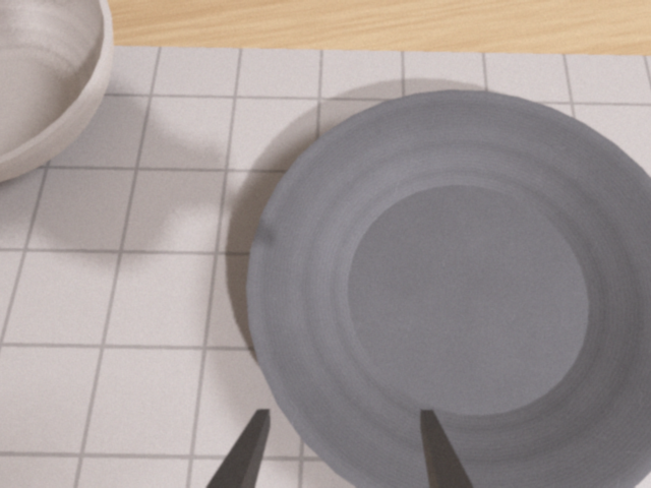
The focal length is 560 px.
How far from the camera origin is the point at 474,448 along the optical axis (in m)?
0.19

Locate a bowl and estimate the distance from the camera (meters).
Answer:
[9,84], 0.267 meters

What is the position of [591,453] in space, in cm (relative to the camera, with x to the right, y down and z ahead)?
(8.9, 7.0, 18.4)

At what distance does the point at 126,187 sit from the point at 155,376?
0.08m

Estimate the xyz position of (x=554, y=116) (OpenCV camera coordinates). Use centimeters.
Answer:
(9.5, -5.3, 22.9)

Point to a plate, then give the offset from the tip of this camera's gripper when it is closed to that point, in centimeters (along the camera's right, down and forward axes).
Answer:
[478, 297], offset (5.6, -1.6, 9.7)

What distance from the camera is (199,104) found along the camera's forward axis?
0.26m

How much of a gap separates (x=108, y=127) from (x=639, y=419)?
245mm

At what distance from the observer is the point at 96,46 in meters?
0.26

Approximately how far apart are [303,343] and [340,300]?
0.02 meters

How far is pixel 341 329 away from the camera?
21.3 cm

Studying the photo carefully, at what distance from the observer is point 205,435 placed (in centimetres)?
20.7

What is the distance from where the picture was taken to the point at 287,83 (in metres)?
0.27

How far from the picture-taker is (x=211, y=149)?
254 mm

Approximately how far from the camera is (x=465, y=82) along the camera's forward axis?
0.26 meters

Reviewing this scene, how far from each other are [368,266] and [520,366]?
0.07 m
